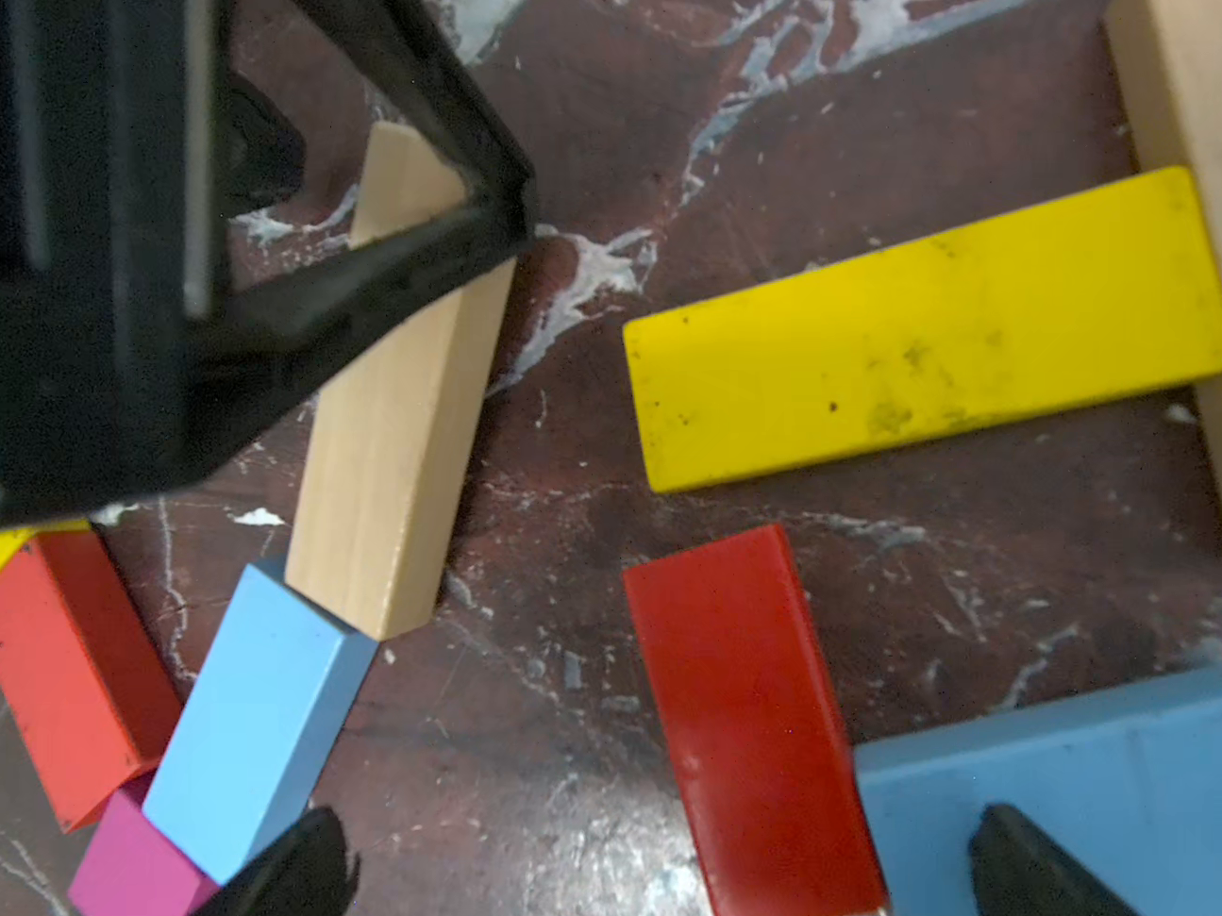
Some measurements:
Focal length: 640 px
Operator: How much length does the light-blue block at column 283, row 675 have (inches)? Return JSON.
Robot: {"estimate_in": 2.4}
Operator: How wide is the yellow bar at column 1044, row 309 from the gripper's point of view (inches)? Return JSON.
Robot: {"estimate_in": 1.2}
Operator: The light-blue block at column 283, row 675: how wide (inches)? Return JSON.
Robot: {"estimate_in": 1.2}
Operator: depth check: the magenta cube vs the yellow bar at column 1044, row 309, which is farther
Return JSON.
Robot: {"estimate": "magenta cube"}
